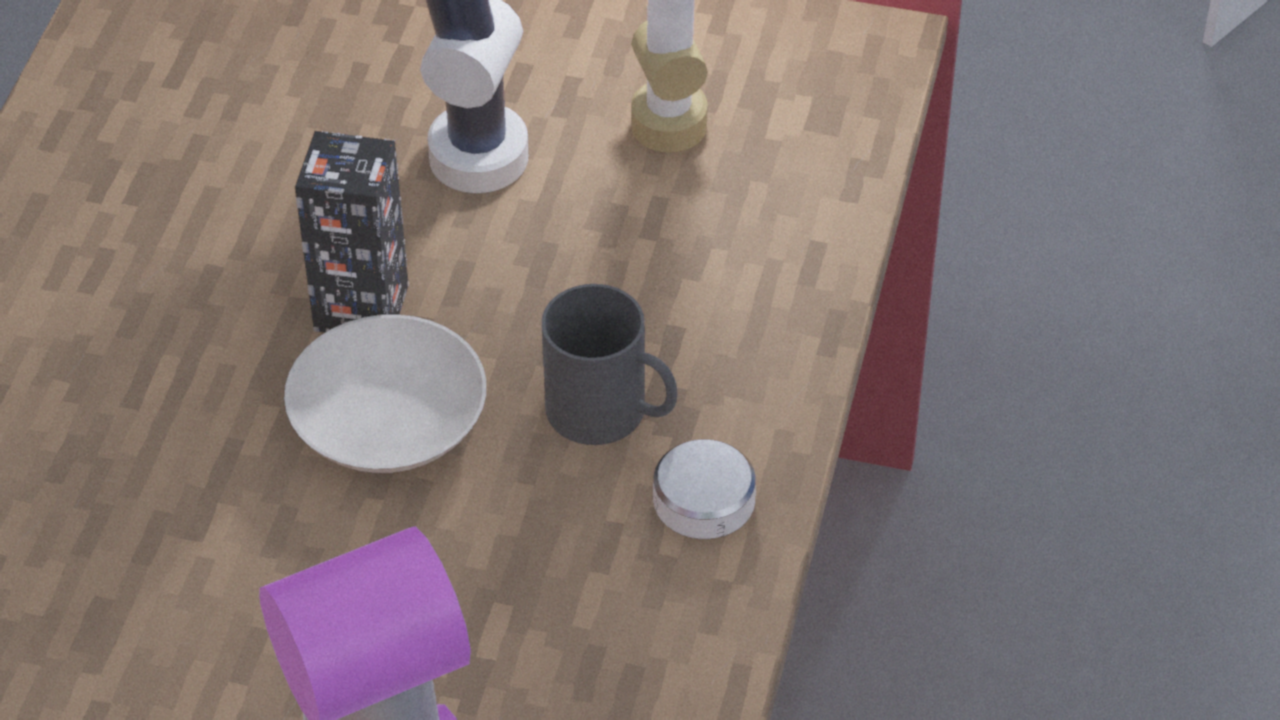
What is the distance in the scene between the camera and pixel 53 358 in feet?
8.39

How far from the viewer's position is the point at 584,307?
2.48 m

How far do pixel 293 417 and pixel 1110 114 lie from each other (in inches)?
63.50

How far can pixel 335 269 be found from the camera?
250.8 centimetres

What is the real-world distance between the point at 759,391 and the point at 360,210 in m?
0.38

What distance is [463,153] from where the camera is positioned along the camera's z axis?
2.67m

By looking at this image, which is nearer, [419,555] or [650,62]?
[419,555]

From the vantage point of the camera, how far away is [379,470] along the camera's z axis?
242.7 centimetres

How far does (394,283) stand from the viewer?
100.34 inches

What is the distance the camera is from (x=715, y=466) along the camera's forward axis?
2.43 metres

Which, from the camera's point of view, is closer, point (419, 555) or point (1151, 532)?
point (419, 555)

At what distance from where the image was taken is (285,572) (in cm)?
240.3

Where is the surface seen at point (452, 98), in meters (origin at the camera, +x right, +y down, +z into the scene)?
(-0.167, -0.233, 2.607)

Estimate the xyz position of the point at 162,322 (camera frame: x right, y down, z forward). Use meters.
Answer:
(-0.422, -0.033, 2.584)

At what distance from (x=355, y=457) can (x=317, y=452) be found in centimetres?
4.2

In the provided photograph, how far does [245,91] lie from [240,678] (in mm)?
676

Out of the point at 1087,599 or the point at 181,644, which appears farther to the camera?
the point at 1087,599

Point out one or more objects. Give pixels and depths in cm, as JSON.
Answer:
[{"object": "mug", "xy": [605, 382], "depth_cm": 243.0}, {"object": "can", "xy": [704, 489], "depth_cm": 241.4}]
